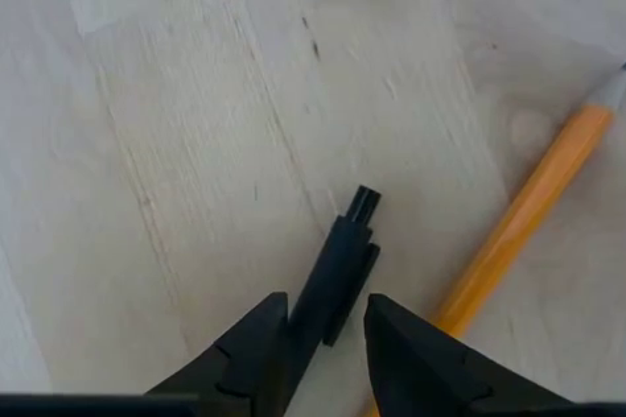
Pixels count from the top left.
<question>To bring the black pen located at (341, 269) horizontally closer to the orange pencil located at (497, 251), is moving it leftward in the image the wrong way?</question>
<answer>yes</answer>
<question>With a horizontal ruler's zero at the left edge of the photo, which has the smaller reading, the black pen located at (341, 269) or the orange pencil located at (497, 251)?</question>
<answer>the black pen</answer>
